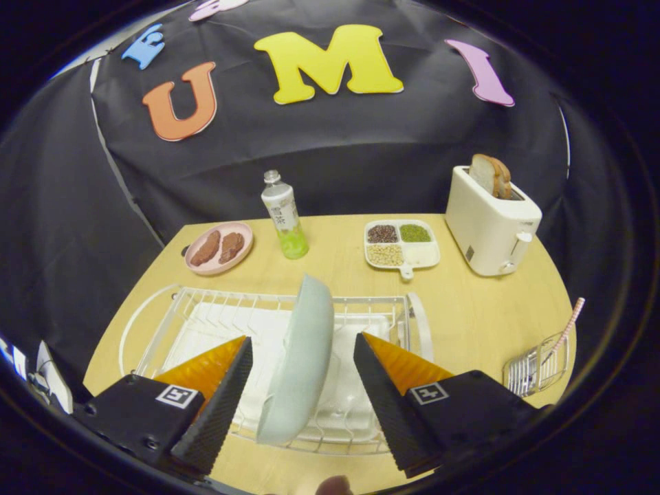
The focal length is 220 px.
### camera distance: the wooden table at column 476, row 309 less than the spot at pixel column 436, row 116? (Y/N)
Y

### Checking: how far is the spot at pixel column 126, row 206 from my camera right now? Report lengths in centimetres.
55.4 cm

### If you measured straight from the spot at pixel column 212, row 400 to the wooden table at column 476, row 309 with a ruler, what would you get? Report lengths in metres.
0.415 m

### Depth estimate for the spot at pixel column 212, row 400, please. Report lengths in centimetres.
5.9 cm

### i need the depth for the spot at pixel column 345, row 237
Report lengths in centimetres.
53.3 cm

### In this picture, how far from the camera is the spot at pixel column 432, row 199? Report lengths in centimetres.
64.5 cm

